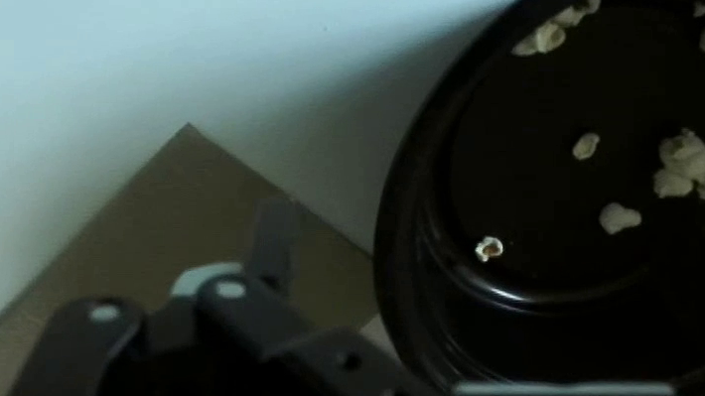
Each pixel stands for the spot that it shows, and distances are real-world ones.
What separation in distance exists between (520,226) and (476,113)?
2.05 inches

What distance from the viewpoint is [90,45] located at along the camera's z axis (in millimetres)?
209

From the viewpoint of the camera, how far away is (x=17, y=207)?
0.756ft

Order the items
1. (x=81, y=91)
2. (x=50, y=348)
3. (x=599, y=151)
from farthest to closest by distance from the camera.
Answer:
(x=599, y=151) → (x=81, y=91) → (x=50, y=348)

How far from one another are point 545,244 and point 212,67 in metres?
0.14

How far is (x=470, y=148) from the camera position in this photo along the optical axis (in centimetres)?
24.9

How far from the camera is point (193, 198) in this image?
24.0cm

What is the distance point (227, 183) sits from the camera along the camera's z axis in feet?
0.79

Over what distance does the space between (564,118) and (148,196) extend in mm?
142

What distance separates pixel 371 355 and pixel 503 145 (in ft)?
0.55

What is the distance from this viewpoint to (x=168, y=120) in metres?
0.23

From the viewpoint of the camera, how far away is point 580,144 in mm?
255

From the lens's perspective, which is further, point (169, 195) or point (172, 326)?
point (169, 195)

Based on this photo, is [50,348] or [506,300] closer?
[50,348]

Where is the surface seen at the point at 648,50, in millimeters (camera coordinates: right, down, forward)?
(98, -49, 241)

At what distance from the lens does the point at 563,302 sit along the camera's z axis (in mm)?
287

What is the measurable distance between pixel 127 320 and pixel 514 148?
17.3 cm

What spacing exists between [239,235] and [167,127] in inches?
1.83

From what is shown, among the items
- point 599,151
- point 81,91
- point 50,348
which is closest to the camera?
point 50,348

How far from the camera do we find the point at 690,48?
0.24 meters

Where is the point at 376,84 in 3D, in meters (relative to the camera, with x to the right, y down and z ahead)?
(0.008, -0.036, 0.232)

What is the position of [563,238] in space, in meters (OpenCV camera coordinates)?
(0.079, 0.015, 0.275)

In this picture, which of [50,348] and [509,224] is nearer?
[50,348]
